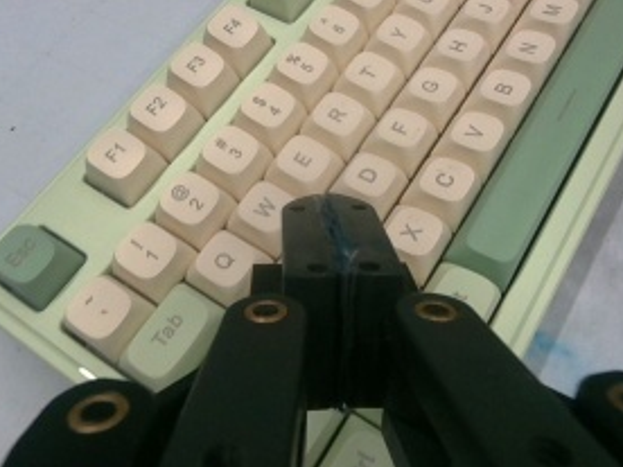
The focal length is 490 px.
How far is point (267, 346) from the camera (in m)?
0.07
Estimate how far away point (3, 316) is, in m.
0.13
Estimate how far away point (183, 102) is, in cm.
14.7
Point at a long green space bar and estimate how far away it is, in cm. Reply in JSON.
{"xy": [488, 247], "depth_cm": 12.7}
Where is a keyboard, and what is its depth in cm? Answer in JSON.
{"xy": [448, 109], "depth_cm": 14.7}
